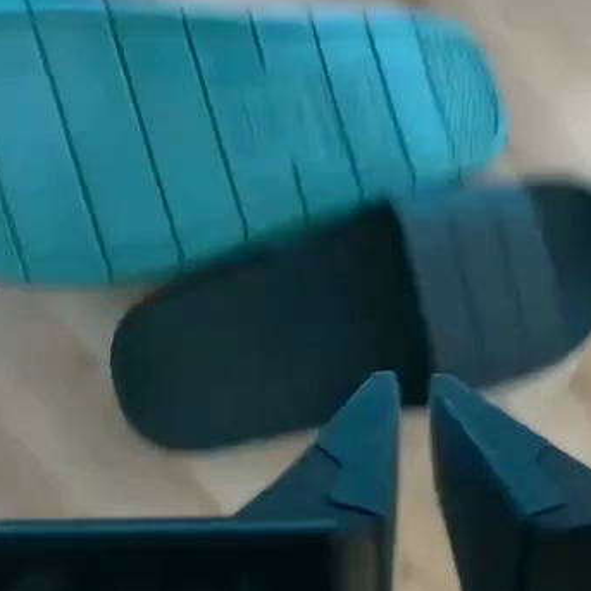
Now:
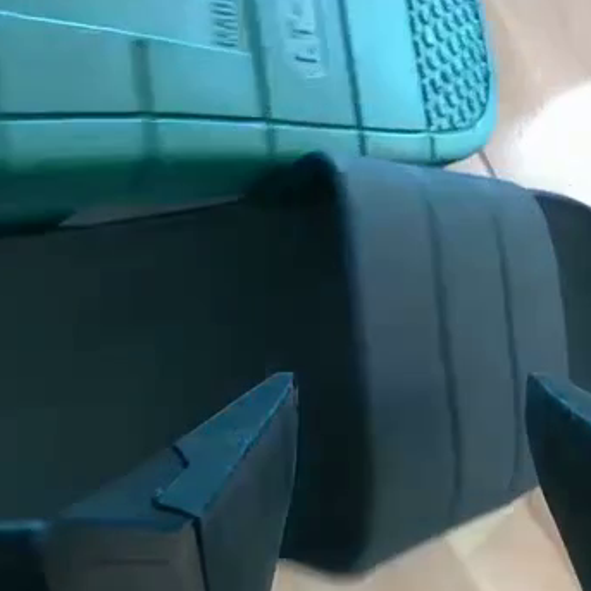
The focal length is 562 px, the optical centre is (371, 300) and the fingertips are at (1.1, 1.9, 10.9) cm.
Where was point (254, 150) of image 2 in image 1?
[352, 194]
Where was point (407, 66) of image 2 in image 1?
[433, 119]
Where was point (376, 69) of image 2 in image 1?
[413, 125]
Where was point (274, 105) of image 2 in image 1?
[359, 165]
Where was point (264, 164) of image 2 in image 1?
[363, 200]
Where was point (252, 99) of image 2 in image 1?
[347, 165]
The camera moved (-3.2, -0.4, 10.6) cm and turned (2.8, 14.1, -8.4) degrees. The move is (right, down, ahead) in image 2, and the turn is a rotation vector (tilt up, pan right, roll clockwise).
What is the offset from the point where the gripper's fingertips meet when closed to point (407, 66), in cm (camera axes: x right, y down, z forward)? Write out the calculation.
Same point in image 1: (433, 119)
Lens distortion: small
Corrected for the turn = (433, 119) rotated by (-2.8, -14.1, 8.4) degrees = (318, 150)
Parallax in x = 318 − 407 = -89 px
Pixels from centre = 318 − 371 = -53 px
Depth = (focal length × move right − pixels from centre × move ahead) / parallax = (562 × (-3.2) − (-53) × 10.6) / (-89) = (-1798.4 − (-561.8)) / (-89) = -1236.6 / (-89) = 13.9 cm
Right of the camera = (x − centre x) × depth / focal length = (407 − 371) × 13.9 / 562 = 0.9 cm
Down from the camera = (y − centre y) × depth / focal length = (66 − 300) × 13.9 / 562 = -5.8 cm
Offset = (right, down, depth) − fingertips = (0.9, -5.8, 13.9) − (1.1, 1.9, 10.9) = (-0.2, -7.7, 3.0) cm
Is that point where the fingertips would close? no
